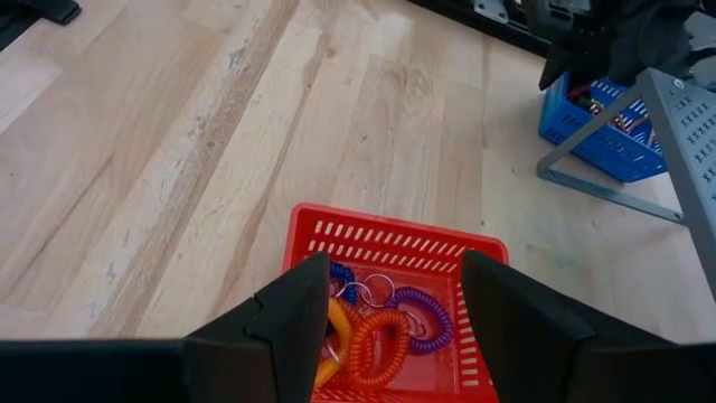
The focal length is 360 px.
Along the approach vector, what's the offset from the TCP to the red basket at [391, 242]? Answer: 13.6 cm
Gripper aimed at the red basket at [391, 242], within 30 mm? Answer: No
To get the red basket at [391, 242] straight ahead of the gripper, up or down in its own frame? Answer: Down
